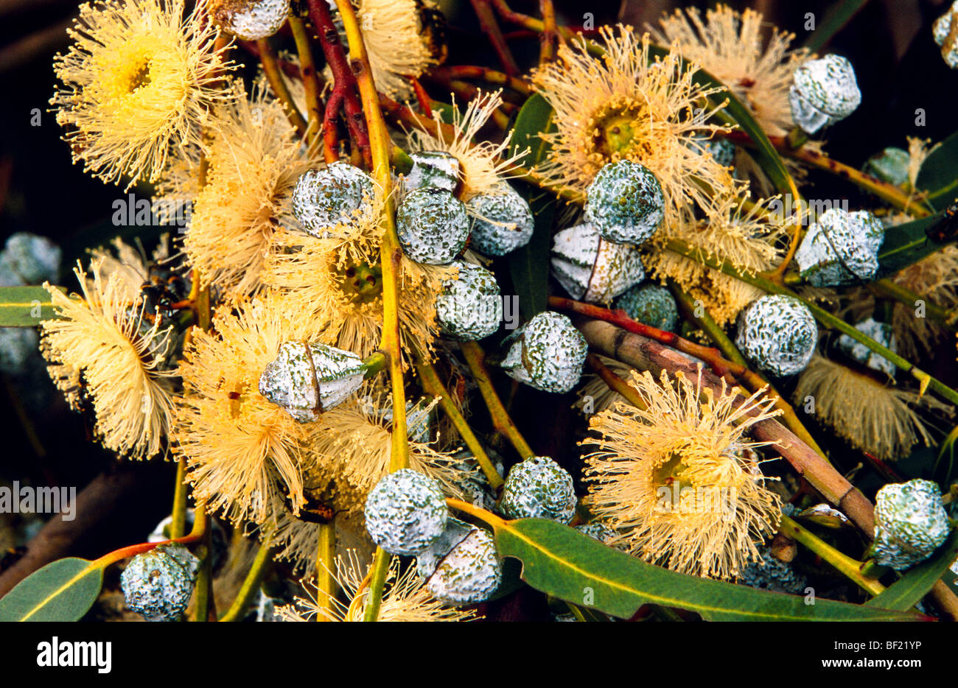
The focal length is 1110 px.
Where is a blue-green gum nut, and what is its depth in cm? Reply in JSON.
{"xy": [310, 378], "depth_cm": 23.1}
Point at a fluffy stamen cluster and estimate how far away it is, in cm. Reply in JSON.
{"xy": [683, 476], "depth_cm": 26.0}
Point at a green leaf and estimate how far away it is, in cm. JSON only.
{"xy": [648, 582], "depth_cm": 23.6}
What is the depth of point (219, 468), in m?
0.262
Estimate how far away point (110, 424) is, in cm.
28.1
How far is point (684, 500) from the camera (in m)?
0.260
